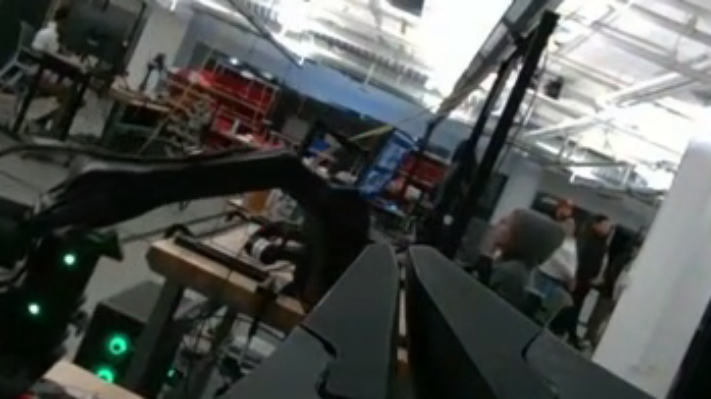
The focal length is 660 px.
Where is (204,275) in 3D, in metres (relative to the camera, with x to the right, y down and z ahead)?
(-0.427, 0.215, 1.882)

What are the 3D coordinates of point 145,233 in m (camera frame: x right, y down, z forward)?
(-1.691, 0.267, 5.322)

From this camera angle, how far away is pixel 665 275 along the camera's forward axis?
4791 mm

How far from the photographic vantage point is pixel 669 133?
5438 mm

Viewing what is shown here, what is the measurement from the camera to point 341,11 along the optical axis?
19.245 feet

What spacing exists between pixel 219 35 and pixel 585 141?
11.285 feet

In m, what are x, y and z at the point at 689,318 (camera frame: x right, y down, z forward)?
(2.346, 0.834, 4.680)

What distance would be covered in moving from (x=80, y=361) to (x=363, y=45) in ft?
13.514

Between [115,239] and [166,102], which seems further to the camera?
[166,102]

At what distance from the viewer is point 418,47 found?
5811mm

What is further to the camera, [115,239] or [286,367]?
[115,239]

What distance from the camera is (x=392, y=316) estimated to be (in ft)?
0.255

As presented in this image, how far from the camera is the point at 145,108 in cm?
611.8

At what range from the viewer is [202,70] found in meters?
6.055

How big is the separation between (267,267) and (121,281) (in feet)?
8.146

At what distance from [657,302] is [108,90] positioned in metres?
4.908

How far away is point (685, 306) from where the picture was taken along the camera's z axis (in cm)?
470.2

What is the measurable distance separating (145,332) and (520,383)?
2361 mm

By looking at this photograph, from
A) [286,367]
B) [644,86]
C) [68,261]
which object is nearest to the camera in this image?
[286,367]

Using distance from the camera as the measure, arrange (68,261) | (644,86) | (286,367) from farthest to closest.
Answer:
1. (644,86)
2. (68,261)
3. (286,367)

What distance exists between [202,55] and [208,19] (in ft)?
1.124

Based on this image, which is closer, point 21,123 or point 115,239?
point 115,239

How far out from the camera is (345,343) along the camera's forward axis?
7.1 centimetres
